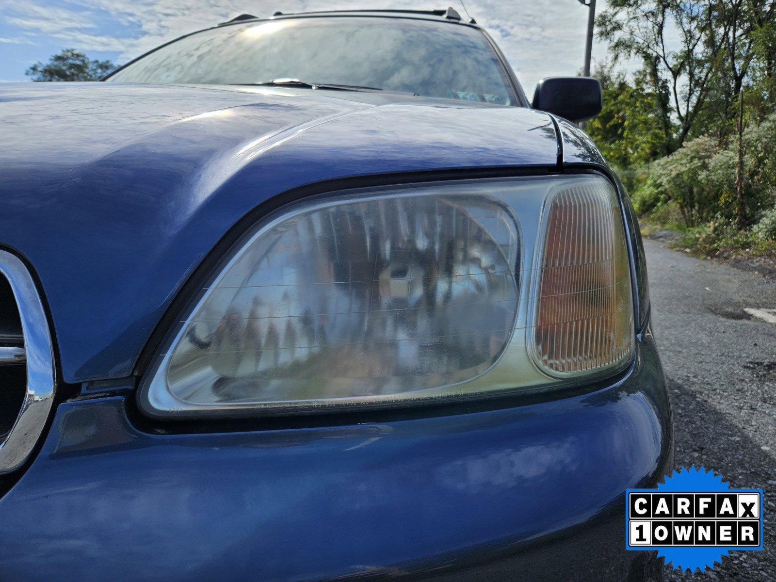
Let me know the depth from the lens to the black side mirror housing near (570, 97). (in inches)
101.4 in
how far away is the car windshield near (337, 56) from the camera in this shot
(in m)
2.534 m
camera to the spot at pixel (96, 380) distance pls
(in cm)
126.4 cm
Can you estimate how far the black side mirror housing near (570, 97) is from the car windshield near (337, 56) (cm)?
70.0 cm
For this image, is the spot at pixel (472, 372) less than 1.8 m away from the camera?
yes
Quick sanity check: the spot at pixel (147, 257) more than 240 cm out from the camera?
no
